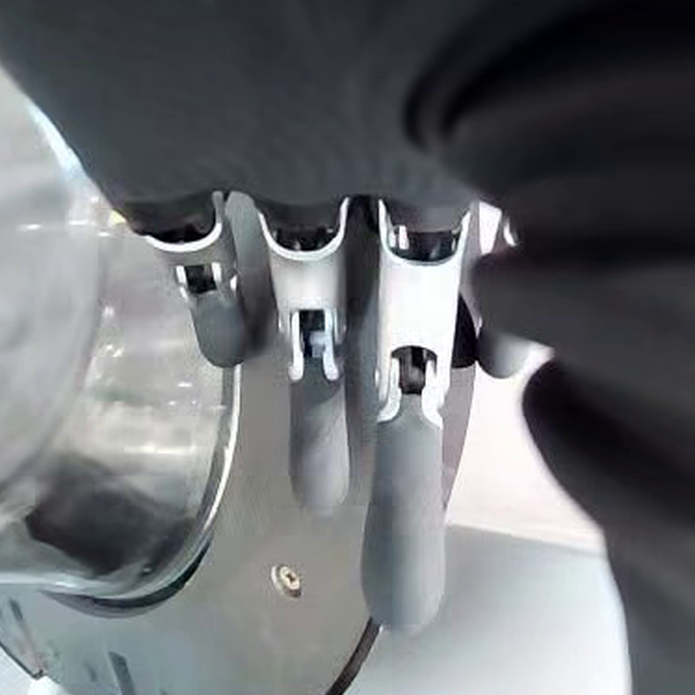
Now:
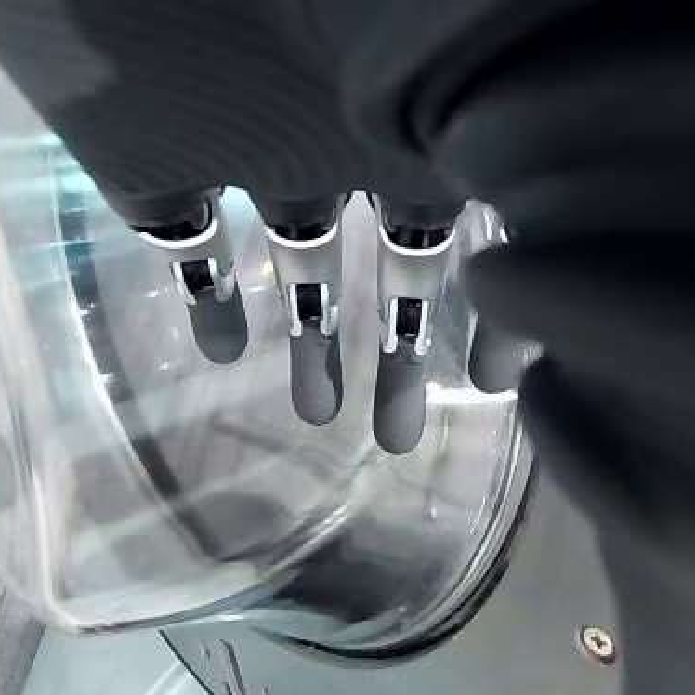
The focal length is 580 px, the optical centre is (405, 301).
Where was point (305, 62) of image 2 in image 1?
on the gripper
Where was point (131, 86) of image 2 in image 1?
on the gripper
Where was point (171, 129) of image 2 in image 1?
on the gripper
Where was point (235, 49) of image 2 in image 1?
on the gripper
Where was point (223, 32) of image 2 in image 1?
on the gripper
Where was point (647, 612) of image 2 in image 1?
on the gripper
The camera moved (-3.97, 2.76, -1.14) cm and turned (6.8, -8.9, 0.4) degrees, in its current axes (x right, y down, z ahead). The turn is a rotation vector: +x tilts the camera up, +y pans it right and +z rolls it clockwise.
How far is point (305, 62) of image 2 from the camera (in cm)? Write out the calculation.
Match in image 1: it moves with the camera, so can't triangulate
Depth by eye ≈ 7.1 cm
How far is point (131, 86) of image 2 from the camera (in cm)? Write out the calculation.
Match in image 1: it moves with the camera, so can't triangulate
Depth by eye ≈ 7.7 cm
